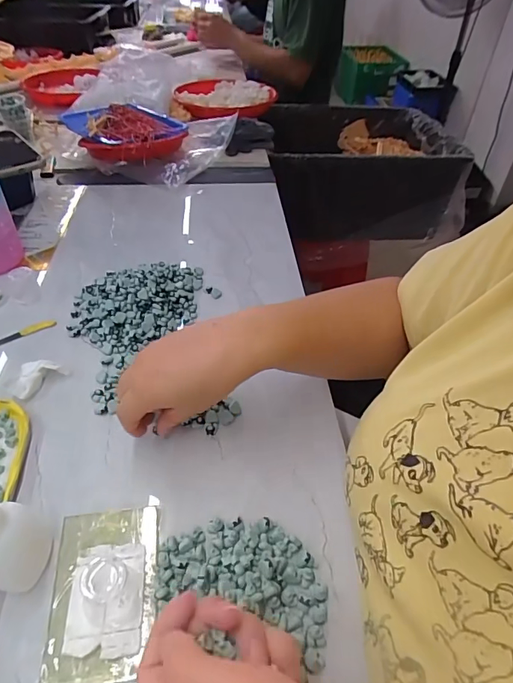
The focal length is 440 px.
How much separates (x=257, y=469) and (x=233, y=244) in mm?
346

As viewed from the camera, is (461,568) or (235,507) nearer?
(461,568)

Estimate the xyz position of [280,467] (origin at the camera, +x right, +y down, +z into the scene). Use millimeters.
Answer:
(20, 107, 378)

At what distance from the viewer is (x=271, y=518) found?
0.348 m

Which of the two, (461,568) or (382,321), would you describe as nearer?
(461,568)

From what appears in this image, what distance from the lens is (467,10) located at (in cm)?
222.3

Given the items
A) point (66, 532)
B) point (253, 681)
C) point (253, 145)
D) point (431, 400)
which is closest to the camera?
point (253, 681)

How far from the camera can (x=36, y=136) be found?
92.3 centimetres

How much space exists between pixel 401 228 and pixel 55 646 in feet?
3.823

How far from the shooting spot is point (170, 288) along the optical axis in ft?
1.692

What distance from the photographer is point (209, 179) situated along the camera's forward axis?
0.771 m

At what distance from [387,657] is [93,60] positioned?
5.188 feet

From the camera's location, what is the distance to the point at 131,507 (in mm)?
344

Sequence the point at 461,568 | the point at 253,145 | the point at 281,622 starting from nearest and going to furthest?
the point at 461,568 → the point at 281,622 → the point at 253,145

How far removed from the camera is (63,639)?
277 millimetres

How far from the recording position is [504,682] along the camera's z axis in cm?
18.6

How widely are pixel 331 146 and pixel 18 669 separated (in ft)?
4.825

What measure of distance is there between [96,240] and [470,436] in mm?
561

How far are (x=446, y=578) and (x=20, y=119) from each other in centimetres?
100.0

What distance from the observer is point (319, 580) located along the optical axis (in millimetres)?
317

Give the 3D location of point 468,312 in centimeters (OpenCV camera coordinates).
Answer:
(12.4, -1.7, 26.0)

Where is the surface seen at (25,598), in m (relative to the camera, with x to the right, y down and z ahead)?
(-0.155, 0.173, 0.294)

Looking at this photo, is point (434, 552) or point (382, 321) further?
point (382, 321)
